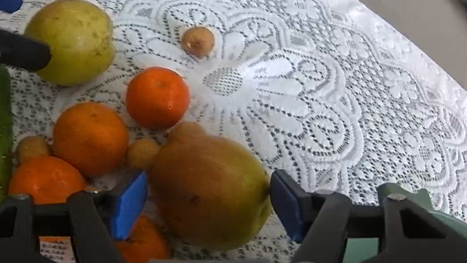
### Tell me if the small brown fruit seen at (198,39) would slide into a 1 cm opening without touching the sides.
no

